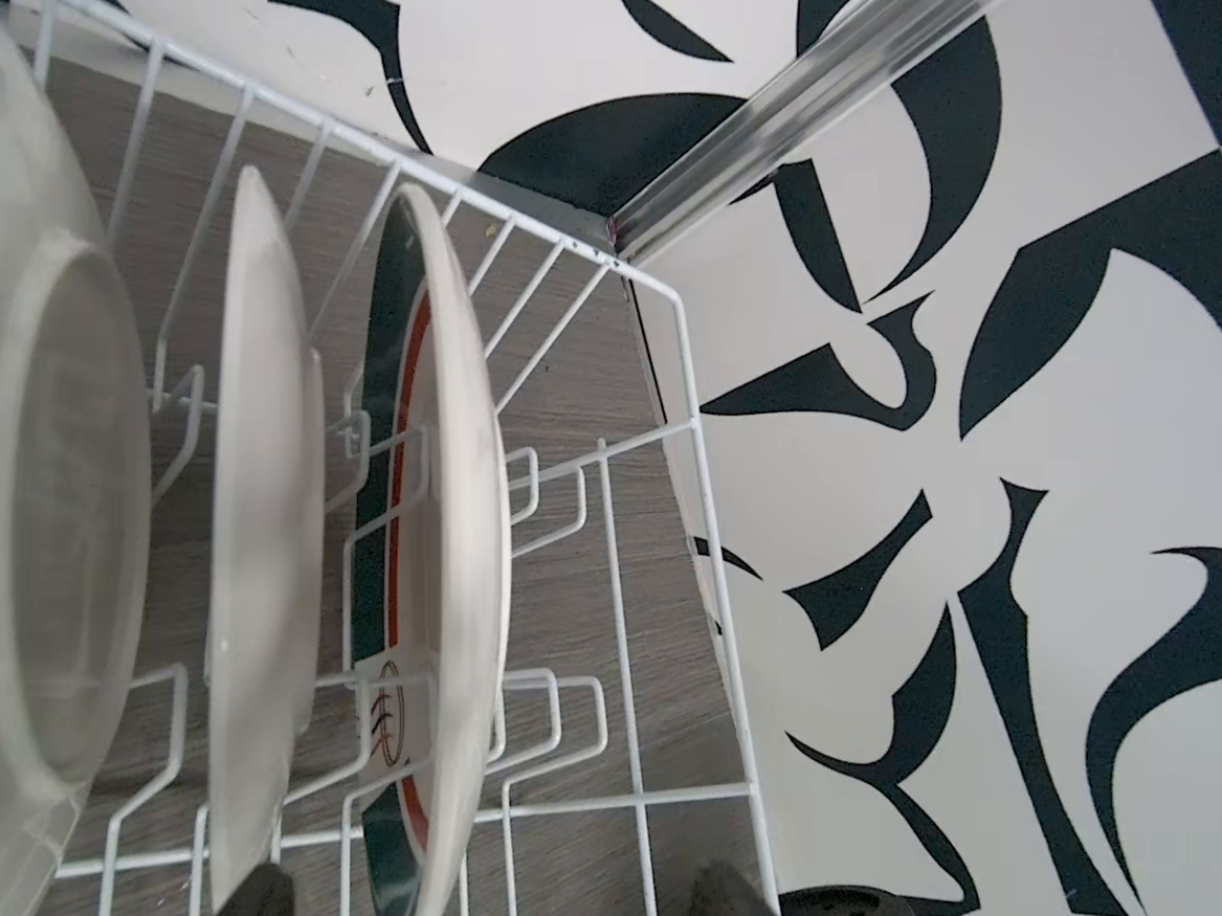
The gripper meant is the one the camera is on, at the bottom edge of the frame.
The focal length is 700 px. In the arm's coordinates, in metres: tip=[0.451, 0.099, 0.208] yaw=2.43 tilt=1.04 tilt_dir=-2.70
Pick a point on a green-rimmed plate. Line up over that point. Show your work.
Green-rimmed plate: at (453, 535)
Where the gripper would land: (198, 870)
Offset right in the picture ≈ -0.007 m, after correcting for the viewing angle (in raw pixels, the point is right of the landing spot)
Offset up in the picture ≈ 0.054 m
Picture right, in the arm's axes = (cos(yaw), sin(yaw)) = (cos(2.43), sin(2.43)) = (-0.757, 0.653)
Picture up, in the arm's axes = (-sin(yaw), cos(yaw)) = (-0.653, -0.757)
Move = offset right × picture right + offset up × picture up = -0.007 × (-0.757, 0.653) + 0.054 × (-0.653, -0.757) = (-0.030, -0.045) m
Target = tip + move = (0.451, 0.099) + (-0.030, -0.045) = (0.421, 0.054) m
Distance to move = √((-0.030)² + (-0.045)²) = 0.054 m
Lined up before the move (within 0.02 m)? 0.054 ≥ 0.02, so no
